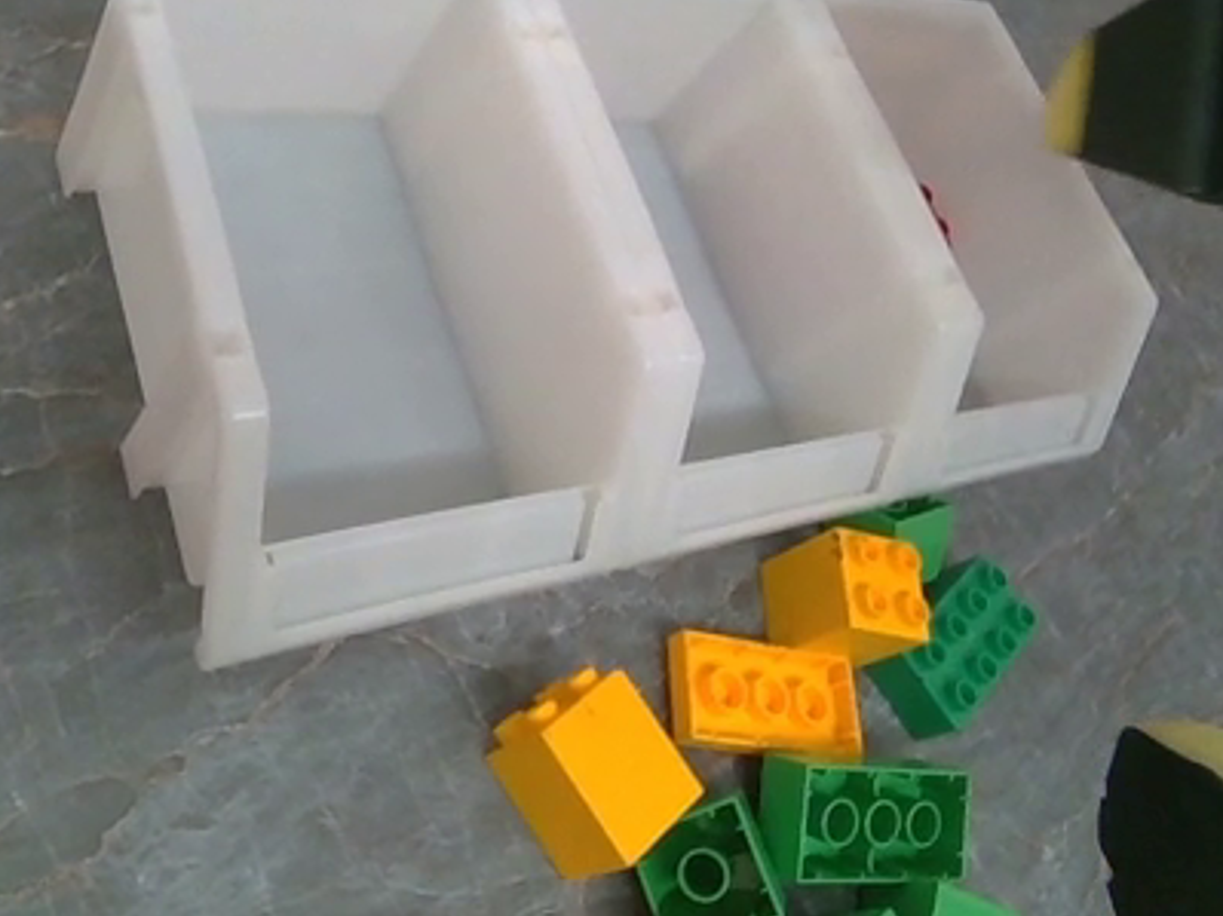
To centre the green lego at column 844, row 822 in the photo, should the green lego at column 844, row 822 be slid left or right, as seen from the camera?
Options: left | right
left
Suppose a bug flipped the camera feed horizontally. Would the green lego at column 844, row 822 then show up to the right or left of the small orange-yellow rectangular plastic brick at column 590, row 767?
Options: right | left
left
